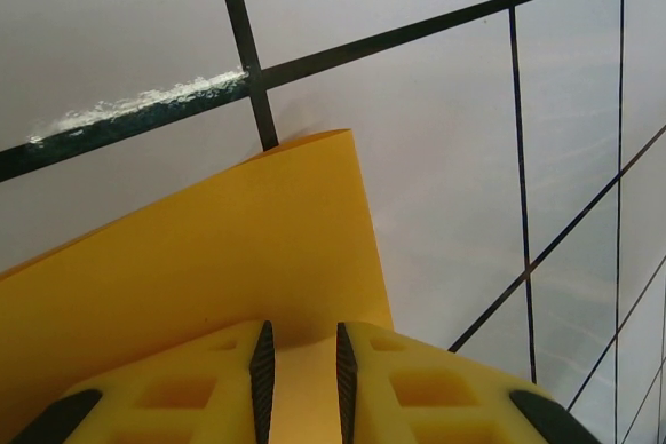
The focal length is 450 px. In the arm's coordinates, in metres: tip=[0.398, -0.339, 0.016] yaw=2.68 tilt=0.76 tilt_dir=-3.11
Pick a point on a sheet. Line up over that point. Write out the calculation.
Sheet: at (220, 253)
Where the gripper would land: (288, 332)
Error right in the picture ≈ -0.016 m
Error up in the picture ≈ 0.021 m
Picture right, in the arm's axes = (cos(yaw), sin(yaw)) = (cos(2.68), sin(2.68)) = (-0.895, 0.445)
Picture up, in the arm's axes = (-sin(yaw), cos(yaw)) = (-0.445, -0.895)
Move = error right * picture right + error up * picture up = -0.016 * (-0.895, 0.445) + 0.021 * (-0.445, -0.895) = (0.005, -0.026) m
Target = tip + move = (0.398, -0.339) + (0.005, -0.026) = (0.403, -0.365) m
Length of the move = sqrt(0.005^2 + (-0.026)^2) = 0.026 m
Lined up already (within 0.02 m)? 0.026 >= 0.02, so no
